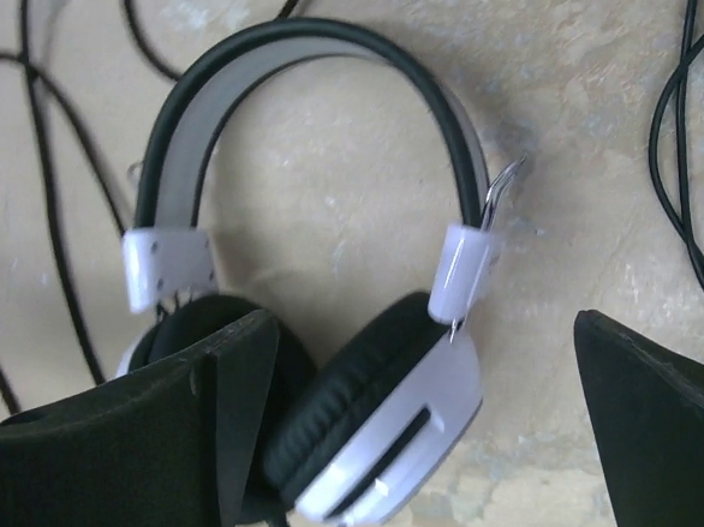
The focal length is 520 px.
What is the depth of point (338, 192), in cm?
25.0
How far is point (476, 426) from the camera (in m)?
0.271
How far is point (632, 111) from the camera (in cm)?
21.3
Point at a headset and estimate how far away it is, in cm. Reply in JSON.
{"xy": [365, 420], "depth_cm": 17.3}
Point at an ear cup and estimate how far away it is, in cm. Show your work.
Location: (380, 355)
Edge pixels: (268, 480), (427, 302)
Size in pixels = sqrt((427 - 268)^2 + (480 - 302)^2) = 239 px
Physical size: about 8.6 cm
Depth = focal length * physical size / size in pixels = 520 * 8.6 / 239 = 18.7 cm
